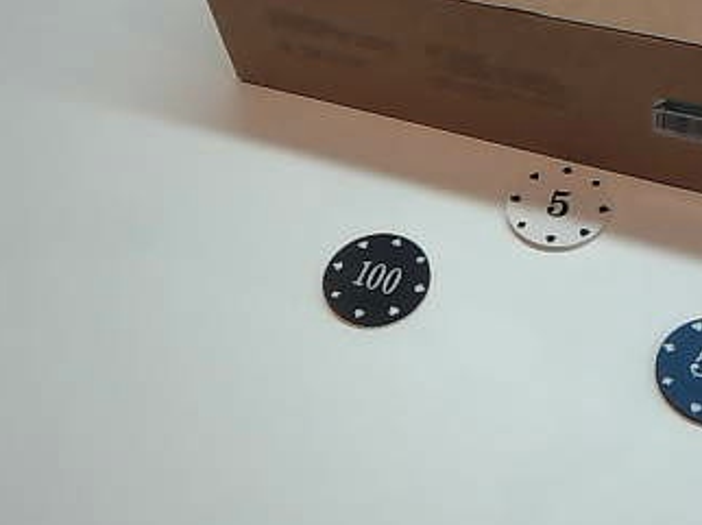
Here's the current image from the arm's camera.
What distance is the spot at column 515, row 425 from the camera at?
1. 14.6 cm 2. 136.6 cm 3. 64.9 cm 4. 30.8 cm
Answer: 4. 30.8 cm
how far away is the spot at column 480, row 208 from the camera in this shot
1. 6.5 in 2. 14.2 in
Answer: 2. 14.2 in
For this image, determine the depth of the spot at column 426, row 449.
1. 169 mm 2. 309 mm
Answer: 2. 309 mm
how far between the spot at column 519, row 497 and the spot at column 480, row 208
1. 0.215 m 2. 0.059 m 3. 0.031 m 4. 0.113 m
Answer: 4. 0.113 m
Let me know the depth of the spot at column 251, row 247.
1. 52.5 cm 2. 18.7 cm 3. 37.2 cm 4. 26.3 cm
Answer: 3. 37.2 cm
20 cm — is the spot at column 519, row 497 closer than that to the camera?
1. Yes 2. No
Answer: 2. No
